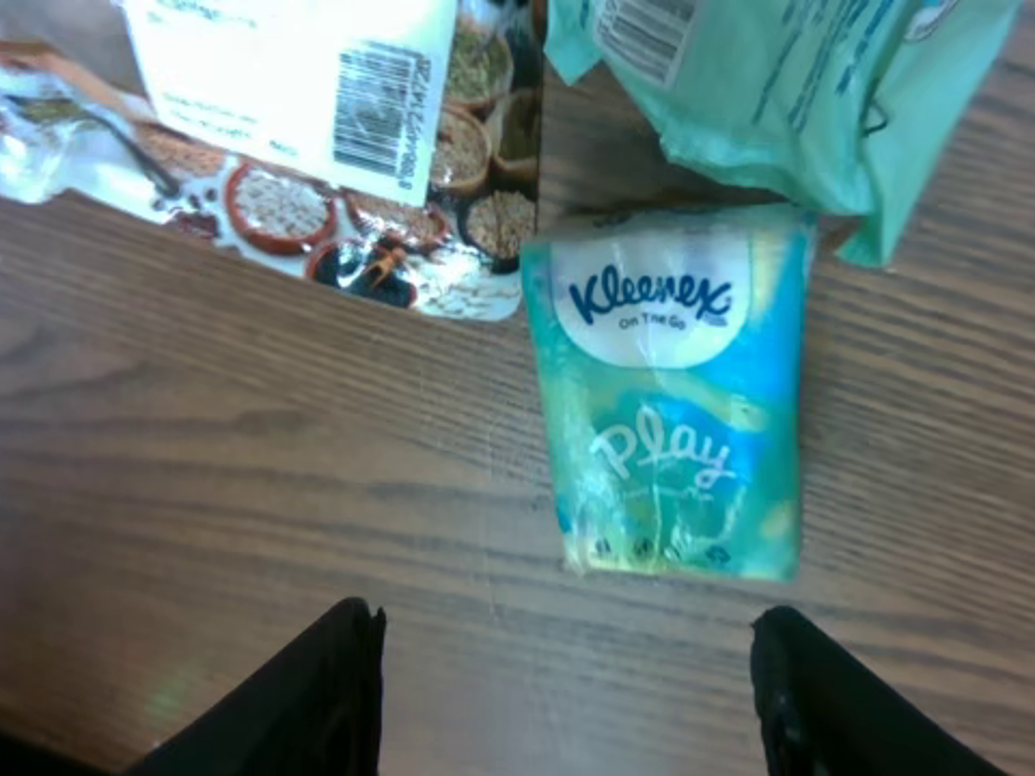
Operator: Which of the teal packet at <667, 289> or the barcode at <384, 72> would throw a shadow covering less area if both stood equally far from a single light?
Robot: The barcode.
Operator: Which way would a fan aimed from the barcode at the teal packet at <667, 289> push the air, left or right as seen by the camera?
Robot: Right.
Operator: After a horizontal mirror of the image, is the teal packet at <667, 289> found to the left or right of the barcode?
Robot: Left.
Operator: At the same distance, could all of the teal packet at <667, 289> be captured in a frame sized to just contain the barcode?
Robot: No.
